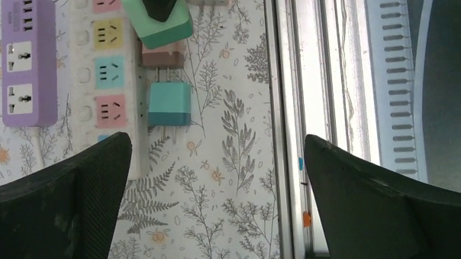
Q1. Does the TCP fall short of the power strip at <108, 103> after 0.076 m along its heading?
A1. Yes

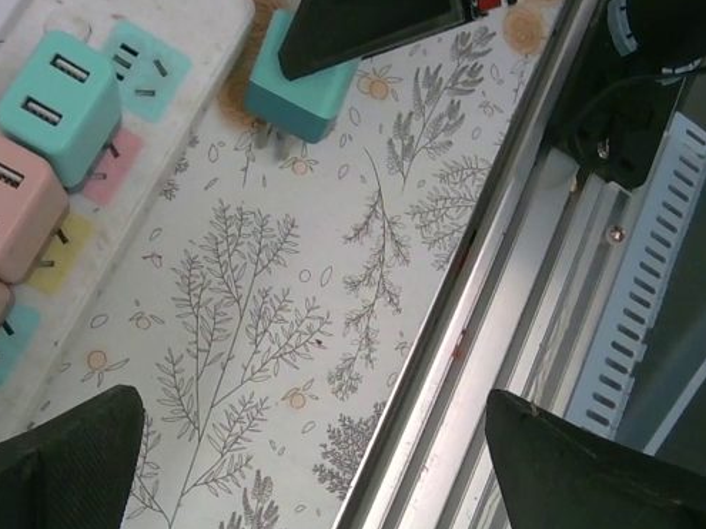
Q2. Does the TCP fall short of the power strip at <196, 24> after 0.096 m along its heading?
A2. Yes

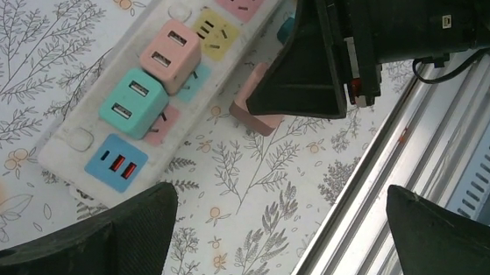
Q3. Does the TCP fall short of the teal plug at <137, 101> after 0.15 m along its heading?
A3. No

